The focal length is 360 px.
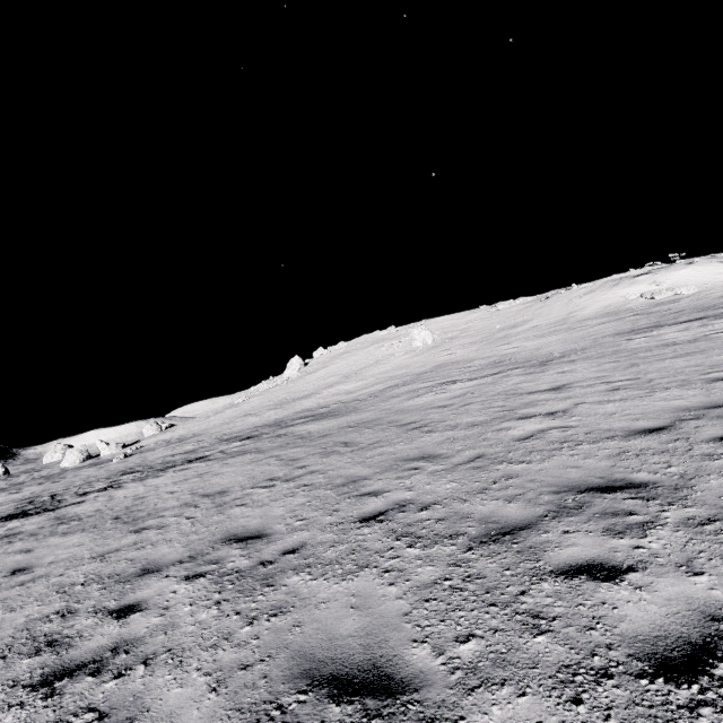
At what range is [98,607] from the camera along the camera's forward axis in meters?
5.25

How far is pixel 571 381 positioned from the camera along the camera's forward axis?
12.6 meters

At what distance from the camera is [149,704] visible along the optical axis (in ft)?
10.5

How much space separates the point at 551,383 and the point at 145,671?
13.2m

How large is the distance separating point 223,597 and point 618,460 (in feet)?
20.2

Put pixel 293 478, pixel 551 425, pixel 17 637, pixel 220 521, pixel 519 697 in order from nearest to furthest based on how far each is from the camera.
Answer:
pixel 519 697, pixel 17 637, pixel 220 521, pixel 551 425, pixel 293 478

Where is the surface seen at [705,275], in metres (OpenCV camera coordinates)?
(27.74, -6.97, 29.16)

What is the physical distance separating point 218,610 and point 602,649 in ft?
13.2

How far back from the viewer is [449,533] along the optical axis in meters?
4.83

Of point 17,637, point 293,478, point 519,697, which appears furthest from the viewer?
point 293,478

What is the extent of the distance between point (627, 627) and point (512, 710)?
1.15 meters

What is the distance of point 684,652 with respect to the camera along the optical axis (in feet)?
8.13

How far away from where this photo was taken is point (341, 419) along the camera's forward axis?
17.7 metres

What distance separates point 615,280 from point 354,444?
36.1 m

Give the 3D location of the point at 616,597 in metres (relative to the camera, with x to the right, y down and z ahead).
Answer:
(2.18, 2.02, 3.10)

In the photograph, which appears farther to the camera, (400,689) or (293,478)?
(293,478)

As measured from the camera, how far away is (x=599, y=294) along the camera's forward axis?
3409 centimetres

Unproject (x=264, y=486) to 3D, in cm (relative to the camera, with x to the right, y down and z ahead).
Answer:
(-255, 330, 955)

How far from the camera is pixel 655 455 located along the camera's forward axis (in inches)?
220

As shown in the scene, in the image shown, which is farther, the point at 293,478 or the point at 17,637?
the point at 293,478

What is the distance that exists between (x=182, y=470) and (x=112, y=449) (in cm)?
3840

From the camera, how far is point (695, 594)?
2.92m
